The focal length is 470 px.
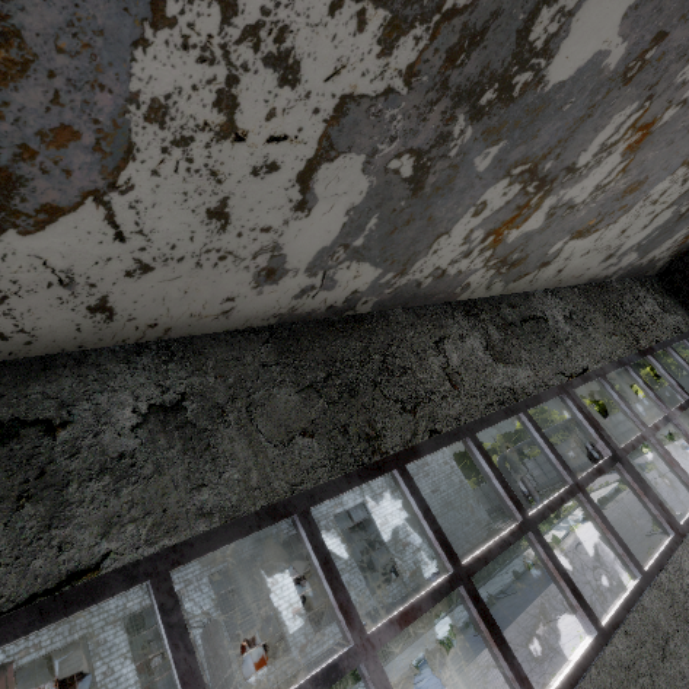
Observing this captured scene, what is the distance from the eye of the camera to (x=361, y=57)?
2.87 meters

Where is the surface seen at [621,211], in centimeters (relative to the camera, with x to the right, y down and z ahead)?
(448, -219, 791)

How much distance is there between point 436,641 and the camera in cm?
1895

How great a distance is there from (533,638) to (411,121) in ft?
54.0

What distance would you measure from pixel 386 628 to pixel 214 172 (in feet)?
12.4

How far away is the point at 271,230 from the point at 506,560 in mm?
29582

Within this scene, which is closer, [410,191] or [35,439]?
[35,439]

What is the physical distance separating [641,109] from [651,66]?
0.72 metres

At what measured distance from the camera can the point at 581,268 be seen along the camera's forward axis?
9691 millimetres

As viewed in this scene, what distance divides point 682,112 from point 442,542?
581 centimetres

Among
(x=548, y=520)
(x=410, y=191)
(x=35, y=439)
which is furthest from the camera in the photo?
(x=548, y=520)

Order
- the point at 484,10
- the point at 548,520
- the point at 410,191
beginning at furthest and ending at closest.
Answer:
the point at 548,520, the point at 410,191, the point at 484,10

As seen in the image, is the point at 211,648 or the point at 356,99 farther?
the point at 211,648

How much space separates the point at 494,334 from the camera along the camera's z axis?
24.8 feet

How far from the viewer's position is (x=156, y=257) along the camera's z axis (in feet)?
11.2

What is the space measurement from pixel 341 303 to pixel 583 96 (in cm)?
316

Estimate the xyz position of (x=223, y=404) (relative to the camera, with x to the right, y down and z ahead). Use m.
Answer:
(-1.15, 0.55, 4.31)

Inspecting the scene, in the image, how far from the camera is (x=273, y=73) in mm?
2647

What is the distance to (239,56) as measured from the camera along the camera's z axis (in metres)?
2.46

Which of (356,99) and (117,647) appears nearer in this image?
(356,99)

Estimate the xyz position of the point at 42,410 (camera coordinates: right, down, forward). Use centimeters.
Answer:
(-234, 50, 345)

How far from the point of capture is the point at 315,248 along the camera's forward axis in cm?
437

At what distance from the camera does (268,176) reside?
3.31 metres
